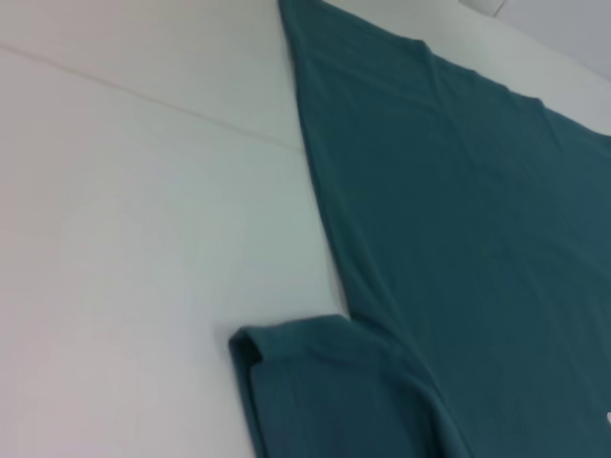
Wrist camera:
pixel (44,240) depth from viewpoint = 0.247 meters.
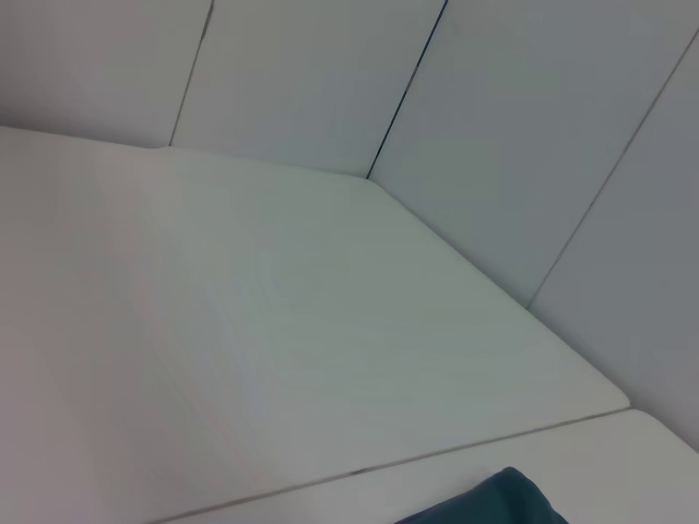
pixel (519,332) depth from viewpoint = 0.866 meters.
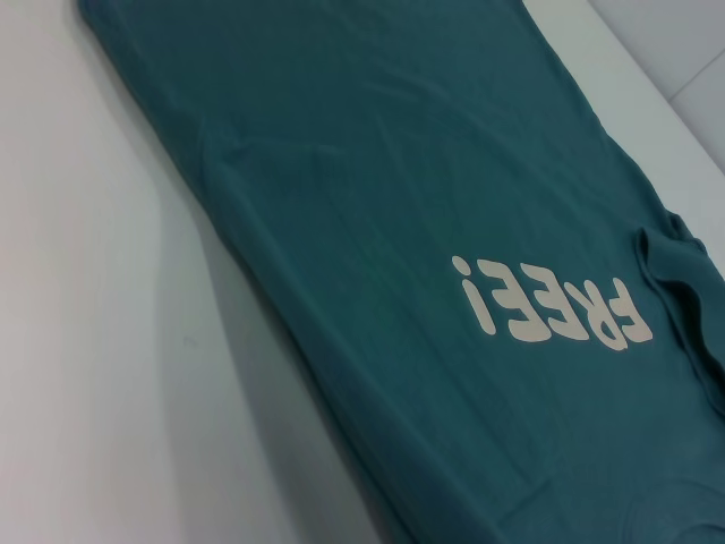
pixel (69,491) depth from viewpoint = 0.189 meters.
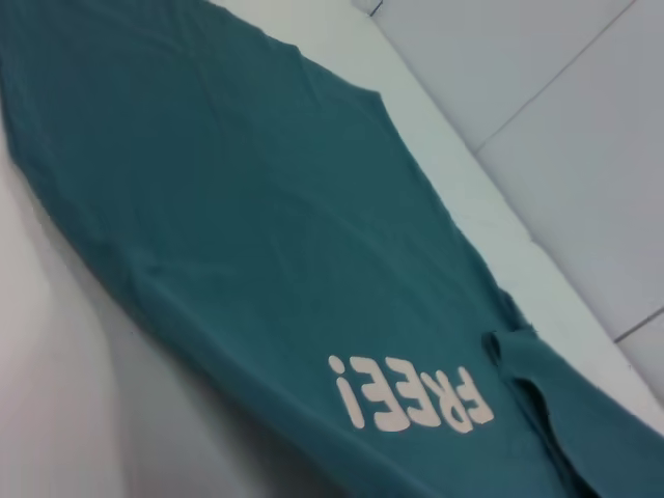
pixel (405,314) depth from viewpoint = 0.509 meters.
